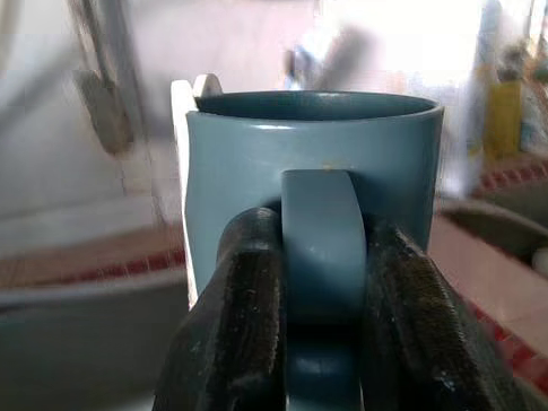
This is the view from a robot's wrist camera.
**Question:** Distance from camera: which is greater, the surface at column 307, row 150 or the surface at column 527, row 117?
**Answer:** surface at column 527, row 117

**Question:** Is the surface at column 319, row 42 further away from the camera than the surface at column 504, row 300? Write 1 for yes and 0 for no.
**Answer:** 1

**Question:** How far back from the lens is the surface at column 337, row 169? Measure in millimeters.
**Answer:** 104

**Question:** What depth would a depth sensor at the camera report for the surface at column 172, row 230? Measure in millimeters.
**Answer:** 448

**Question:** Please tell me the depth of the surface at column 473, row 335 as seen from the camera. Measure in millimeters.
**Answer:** 63

